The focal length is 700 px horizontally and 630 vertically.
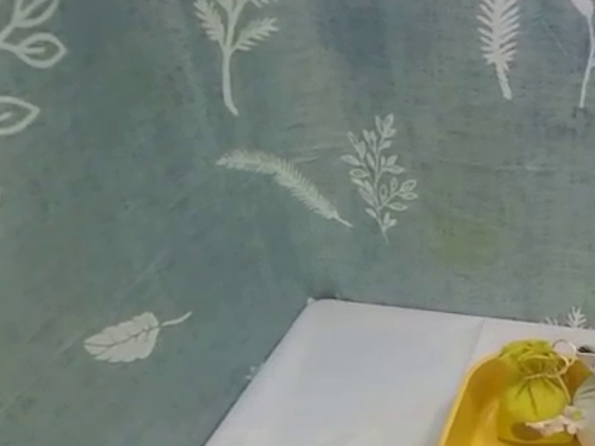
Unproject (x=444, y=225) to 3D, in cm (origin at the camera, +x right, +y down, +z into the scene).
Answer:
(14.4, -0.2, 75.5)

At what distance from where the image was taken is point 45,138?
1.692ft

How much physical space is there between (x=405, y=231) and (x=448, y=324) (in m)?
0.131

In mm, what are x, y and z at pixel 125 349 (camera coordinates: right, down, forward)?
(-124, 109, 619)

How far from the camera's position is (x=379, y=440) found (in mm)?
681

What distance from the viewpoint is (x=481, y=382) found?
624mm

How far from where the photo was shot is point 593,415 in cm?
56.7

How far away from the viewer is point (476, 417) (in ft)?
2.063

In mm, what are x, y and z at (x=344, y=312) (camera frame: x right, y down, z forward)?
(47, 112, 851)

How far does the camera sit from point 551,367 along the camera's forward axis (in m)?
0.584

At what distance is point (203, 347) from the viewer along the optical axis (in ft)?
2.346

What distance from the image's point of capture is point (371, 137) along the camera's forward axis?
2.431ft

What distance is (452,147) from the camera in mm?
703
